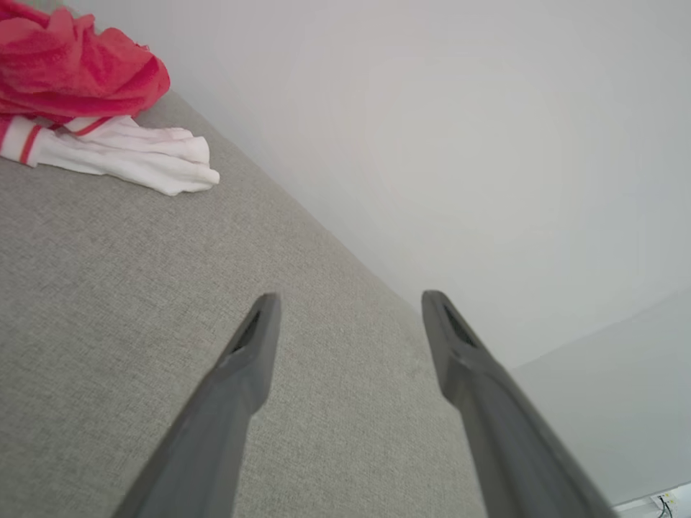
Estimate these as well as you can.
Of pixel [306, 91] and pixel [30, 116], the more distant from the viewpoint is pixel [306, 91].
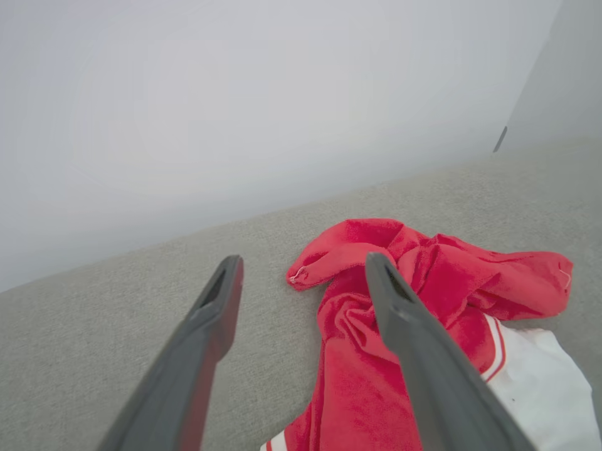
Of pixel [485, 102] and pixel [190, 61], the more distant from the viewpoint is pixel [485, 102].
